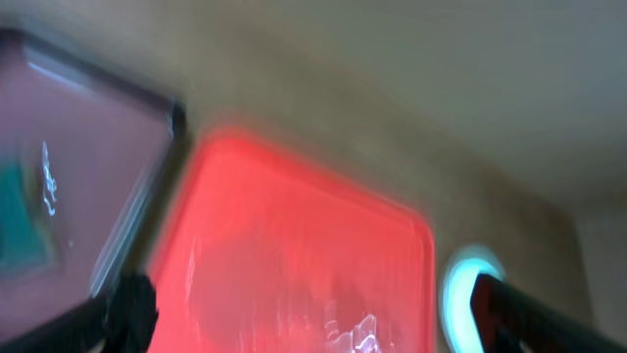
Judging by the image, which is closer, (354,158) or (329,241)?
(329,241)

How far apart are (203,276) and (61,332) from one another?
0.956 ft

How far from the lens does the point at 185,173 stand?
0.36 metres

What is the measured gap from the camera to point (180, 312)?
1.037 ft

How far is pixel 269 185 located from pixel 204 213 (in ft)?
0.29

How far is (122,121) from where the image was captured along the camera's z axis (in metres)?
0.34

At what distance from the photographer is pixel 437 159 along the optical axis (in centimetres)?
62.1

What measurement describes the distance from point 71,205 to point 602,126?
0.84 metres

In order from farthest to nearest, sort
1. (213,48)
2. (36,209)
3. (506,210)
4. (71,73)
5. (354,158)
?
(506,210) > (354,158) > (213,48) > (71,73) > (36,209)

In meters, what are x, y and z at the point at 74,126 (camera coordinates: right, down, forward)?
(-0.237, -0.050, 0.312)

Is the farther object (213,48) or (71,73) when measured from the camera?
(213,48)

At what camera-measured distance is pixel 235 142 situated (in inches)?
15.72

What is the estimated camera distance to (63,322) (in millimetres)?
65

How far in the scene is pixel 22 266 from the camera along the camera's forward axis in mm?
263

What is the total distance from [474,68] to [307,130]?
1.051 ft

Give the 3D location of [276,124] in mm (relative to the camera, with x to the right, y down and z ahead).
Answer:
(-52, -74, 444)

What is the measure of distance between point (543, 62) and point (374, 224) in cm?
37.8

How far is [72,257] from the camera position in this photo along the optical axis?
0.28m

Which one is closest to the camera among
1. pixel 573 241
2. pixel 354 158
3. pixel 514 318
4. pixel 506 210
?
pixel 514 318

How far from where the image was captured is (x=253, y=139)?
414 millimetres

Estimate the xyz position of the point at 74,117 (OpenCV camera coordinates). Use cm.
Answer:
(-23.9, -6.0, 31.4)

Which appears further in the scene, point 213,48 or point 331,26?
point 331,26

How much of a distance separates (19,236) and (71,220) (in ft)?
0.12
